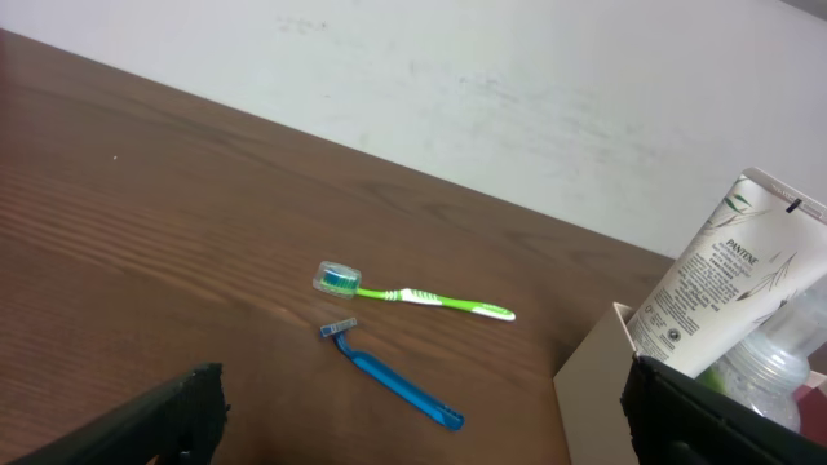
Query: Do I correct left or right to get aligned with the green toothbrush seen at (x=337, y=278)?
Result: Left
Query: Distance the end effector must still advance to draw level with the green toothbrush seen at (x=337, y=278)?
Result: Around 0.220 m
Query: Relative to the gripper, where exactly is the blue razor seen at (x=437, y=411): left/right, above/below, ahead/behind?
Result: Right by 0.014 m; down by 0.158 m; forward by 0.129 m
Query: how far r the fingers from the bottle seen at (x=759, y=372)
Result: Around 0.255 m
Query: The tube seen at (x=751, y=262), left of the hand or right of it?
Result: Right
Query: How far must the jaws travel forward to reach the level of the tube seen at (x=751, y=262)?
Result: Around 0.129 m
